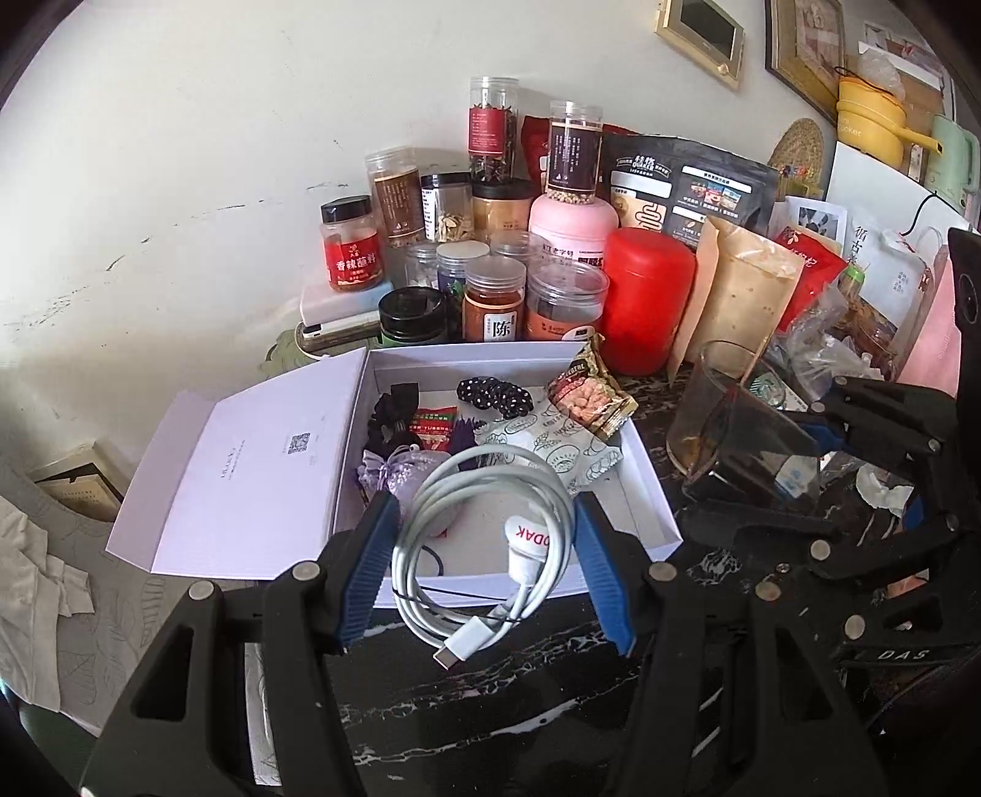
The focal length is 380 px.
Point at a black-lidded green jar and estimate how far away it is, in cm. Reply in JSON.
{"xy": [410, 314], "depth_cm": 36.9}
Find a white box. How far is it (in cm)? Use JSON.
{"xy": [222, 499], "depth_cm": 25.6}
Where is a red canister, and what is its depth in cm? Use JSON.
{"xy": [648, 266], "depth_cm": 33.7}
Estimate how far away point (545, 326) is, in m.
0.379
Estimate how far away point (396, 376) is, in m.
0.378
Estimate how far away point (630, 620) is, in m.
0.066
